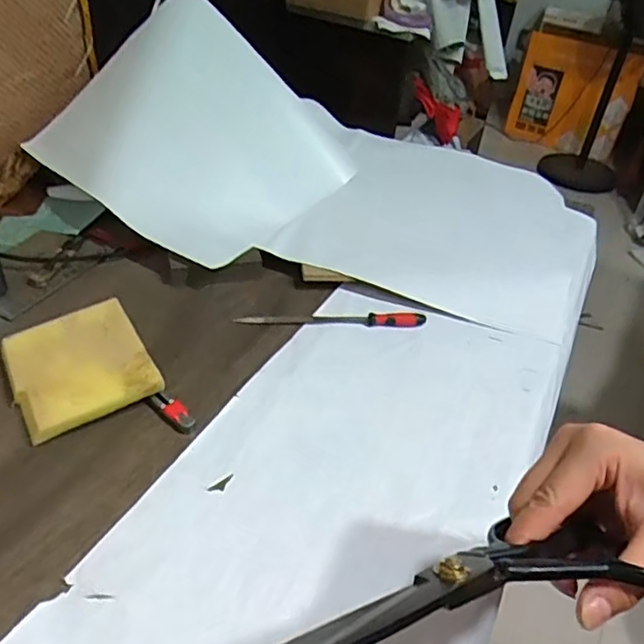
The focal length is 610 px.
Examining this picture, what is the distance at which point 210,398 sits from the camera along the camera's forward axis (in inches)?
21.28

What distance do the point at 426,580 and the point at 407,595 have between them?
1.1cm

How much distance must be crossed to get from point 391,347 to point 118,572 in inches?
12.39

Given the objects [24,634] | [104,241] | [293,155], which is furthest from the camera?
[293,155]

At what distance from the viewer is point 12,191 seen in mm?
734

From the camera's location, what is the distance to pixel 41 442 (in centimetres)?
48.0

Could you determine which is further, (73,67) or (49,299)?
(73,67)

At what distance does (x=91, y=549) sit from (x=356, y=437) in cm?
21.6

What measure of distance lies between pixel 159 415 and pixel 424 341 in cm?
26.6

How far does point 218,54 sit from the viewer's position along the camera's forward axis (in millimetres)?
791

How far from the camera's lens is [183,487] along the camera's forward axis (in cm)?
46.2

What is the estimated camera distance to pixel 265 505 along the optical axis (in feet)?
1.51

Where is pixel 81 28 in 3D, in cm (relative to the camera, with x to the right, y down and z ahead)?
(-31.8, -38.7, 80.7)

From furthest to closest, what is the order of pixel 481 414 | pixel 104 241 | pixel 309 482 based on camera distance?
pixel 104 241 → pixel 481 414 → pixel 309 482

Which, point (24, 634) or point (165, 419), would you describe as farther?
point (165, 419)

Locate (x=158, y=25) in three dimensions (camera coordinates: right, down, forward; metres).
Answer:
(-0.212, -0.385, 0.793)

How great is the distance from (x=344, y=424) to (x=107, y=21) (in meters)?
1.11

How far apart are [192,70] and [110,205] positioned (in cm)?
21.7

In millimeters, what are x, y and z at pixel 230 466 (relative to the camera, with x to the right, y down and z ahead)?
(-72, 114, 480)

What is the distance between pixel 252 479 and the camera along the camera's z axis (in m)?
0.47

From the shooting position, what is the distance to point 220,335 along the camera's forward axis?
600mm

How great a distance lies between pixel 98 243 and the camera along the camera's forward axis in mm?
696

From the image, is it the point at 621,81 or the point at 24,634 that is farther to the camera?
the point at 621,81
